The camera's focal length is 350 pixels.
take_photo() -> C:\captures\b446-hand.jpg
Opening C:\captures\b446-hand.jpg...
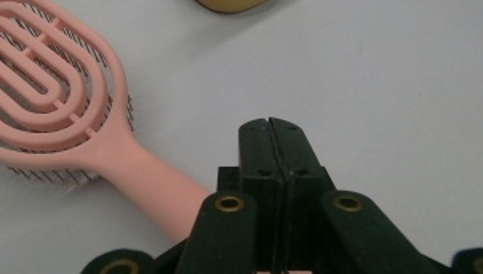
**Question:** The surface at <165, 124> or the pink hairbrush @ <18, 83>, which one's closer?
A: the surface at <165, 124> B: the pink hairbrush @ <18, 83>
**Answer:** B: the pink hairbrush @ <18, 83>

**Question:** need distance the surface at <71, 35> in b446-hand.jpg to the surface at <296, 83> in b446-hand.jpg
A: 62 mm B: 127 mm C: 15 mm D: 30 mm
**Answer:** B: 127 mm

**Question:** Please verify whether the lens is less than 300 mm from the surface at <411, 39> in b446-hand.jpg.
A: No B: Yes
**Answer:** B: Yes

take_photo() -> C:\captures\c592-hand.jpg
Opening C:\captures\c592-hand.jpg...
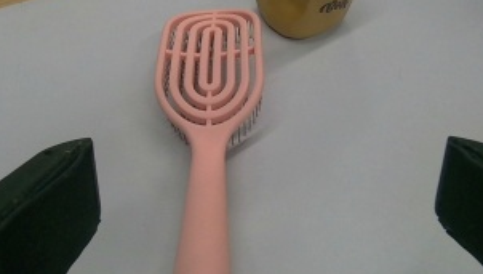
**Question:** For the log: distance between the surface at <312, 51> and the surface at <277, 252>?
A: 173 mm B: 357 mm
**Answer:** A: 173 mm

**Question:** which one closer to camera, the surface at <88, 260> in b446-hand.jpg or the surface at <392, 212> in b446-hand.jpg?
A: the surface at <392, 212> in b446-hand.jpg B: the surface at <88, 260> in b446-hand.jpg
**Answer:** B: the surface at <88, 260> in b446-hand.jpg

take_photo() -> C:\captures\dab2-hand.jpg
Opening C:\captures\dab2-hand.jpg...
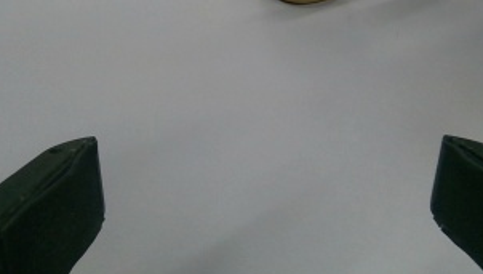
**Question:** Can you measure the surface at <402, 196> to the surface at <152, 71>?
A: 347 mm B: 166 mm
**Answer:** B: 166 mm

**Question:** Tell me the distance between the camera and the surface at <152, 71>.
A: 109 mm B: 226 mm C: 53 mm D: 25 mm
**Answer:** B: 226 mm

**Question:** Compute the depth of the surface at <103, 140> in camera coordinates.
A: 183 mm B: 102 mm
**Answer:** A: 183 mm

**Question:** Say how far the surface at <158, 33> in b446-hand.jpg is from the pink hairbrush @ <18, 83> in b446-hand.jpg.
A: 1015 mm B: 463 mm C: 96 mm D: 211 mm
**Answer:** C: 96 mm

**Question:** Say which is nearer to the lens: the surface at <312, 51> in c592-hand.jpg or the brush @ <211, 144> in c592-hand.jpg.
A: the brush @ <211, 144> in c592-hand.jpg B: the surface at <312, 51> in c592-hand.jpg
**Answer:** A: the brush @ <211, 144> in c592-hand.jpg

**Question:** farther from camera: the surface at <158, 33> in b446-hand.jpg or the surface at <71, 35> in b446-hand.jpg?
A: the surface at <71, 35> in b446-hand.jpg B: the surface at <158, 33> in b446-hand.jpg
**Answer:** B: the surface at <158, 33> in b446-hand.jpg

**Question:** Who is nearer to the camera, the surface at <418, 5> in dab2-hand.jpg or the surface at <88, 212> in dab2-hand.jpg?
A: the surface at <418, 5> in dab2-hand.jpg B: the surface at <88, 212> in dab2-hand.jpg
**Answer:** B: the surface at <88, 212> in dab2-hand.jpg

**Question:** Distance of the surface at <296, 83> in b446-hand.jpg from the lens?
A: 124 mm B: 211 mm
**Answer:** B: 211 mm

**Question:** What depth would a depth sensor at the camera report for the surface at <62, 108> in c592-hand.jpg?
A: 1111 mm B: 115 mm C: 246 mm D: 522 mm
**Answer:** C: 246 mm

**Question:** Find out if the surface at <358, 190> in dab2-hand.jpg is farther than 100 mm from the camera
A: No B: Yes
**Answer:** B: Yes

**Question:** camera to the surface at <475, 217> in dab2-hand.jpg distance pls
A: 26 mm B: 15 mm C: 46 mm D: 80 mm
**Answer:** D: 80 mm

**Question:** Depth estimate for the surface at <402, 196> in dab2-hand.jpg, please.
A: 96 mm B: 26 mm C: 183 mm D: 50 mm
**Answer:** C: 183 mm

